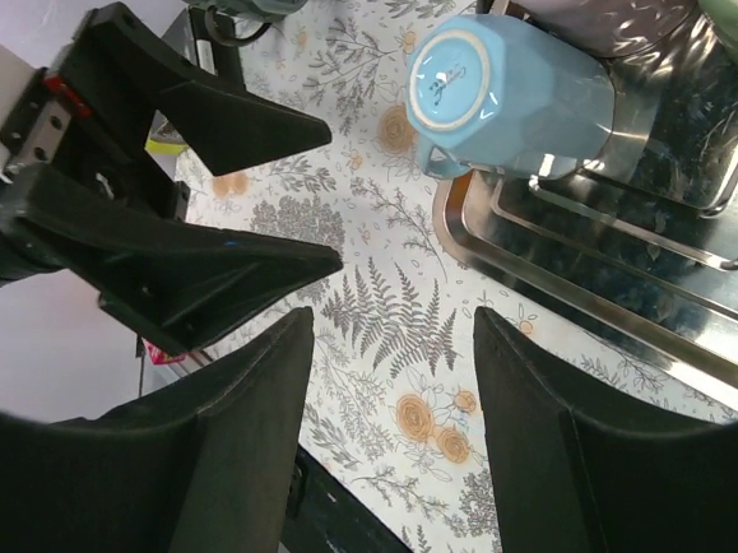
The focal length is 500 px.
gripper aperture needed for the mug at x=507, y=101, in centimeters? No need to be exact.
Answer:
Maybe 8 cm.
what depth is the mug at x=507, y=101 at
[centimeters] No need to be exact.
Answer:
The mug at x=507, y=101 sits about 22 cm away.
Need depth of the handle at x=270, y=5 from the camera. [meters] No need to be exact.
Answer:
It's 0.37 m away.
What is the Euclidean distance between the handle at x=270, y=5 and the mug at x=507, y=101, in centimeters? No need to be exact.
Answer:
The distance is about 23 cm.
